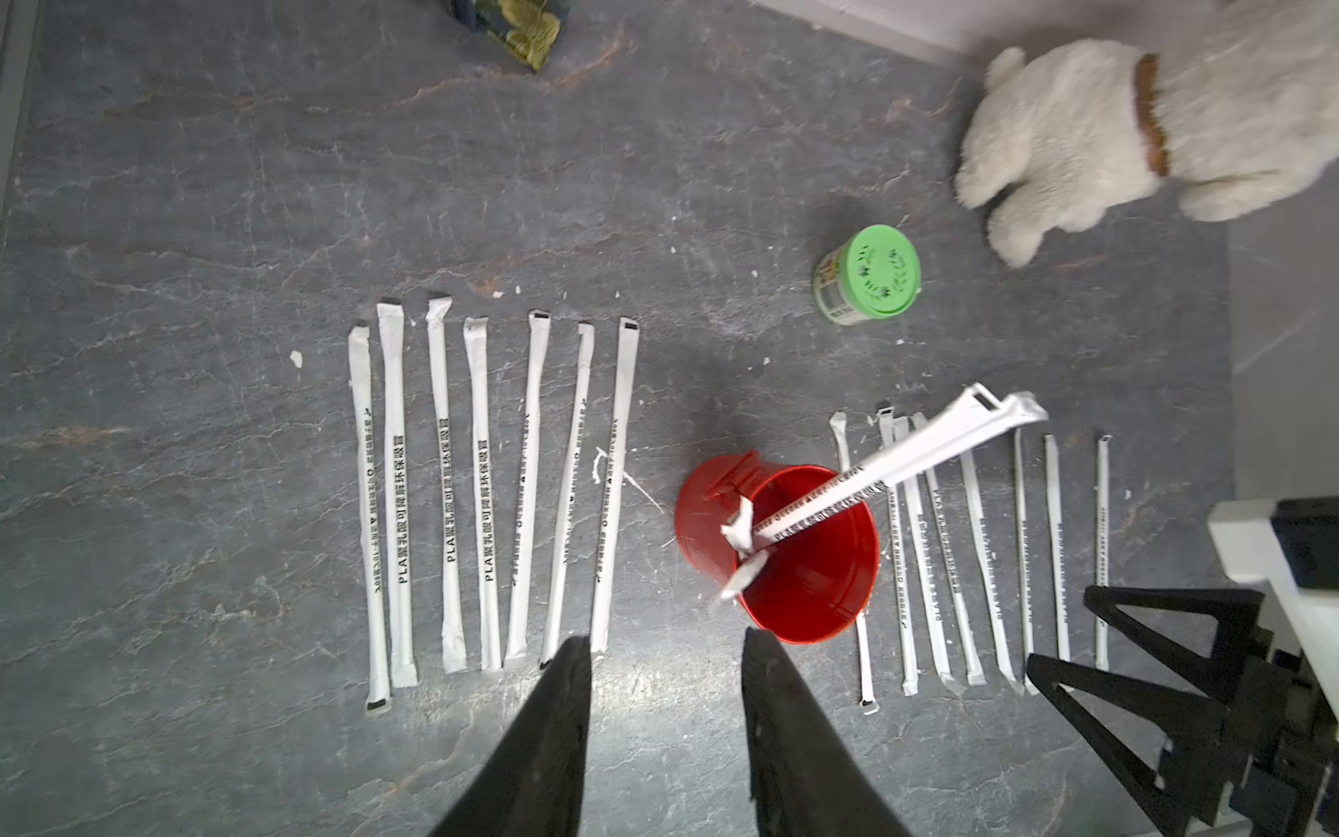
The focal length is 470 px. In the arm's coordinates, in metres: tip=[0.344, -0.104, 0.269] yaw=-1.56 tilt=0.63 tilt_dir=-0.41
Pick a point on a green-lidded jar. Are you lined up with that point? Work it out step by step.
Green-lidded jar: pixel (867, 277)
Going straight down, the gripper lands at: (569, 511)
Offset right in the image ≈ 0.220 m
Offset up in the image ≈ 0.163 m
Image right, in the arm's axes = (cos(yaw), sin(yaw)) = (cos(-1.56), sin(-1.56)) = (0.011, -1.000)
Image up, in the arm's axes = (-sin(yaw), cos(yaw)) = (1.000, 0.011)
Move = offset right × image right + offset up × image up = 0.220 × (0.011, -1.000) + 0.163 × (1.000, 0.011) = (0.165, -0.218) m
Target = tip + move = (0.344, -0.104) + (0.165, -0.218) = (0.509, -0.322) m
Length of the move = √(0.165² + (-0.218)²) = 0.273 m
Lined up (within 0.02 m)? 0.273 ≥ 0.02, so no
